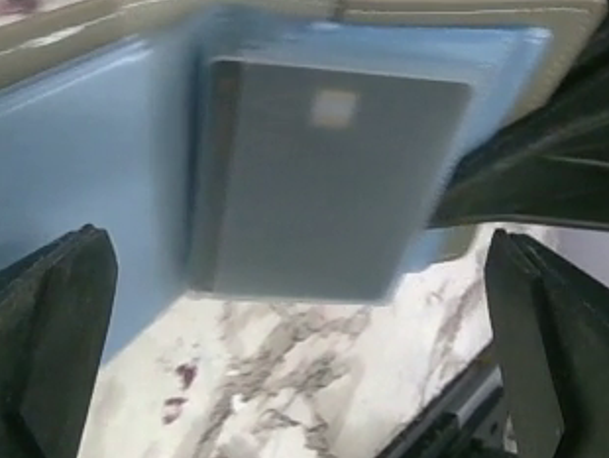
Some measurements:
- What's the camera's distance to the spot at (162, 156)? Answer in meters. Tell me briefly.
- The camera sees the spot at (162, 156) at a depth of 0.158 m.
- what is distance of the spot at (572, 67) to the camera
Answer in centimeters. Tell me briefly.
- The z-distance from the camera to the spot at (572, 67) is 18.6 cm.
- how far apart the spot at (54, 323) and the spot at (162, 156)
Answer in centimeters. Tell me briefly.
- The spot at (162, 156) lies at a distance from the spot at (54, 323) of about 4.9 cm.
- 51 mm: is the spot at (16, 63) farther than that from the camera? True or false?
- true
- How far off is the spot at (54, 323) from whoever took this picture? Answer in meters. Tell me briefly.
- The distance from the camera to the spot at (54, 323) is 0.120 m.
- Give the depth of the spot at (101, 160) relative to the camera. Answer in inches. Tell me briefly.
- From the lens, the spot at (101, 160) is about 5.8 in away.
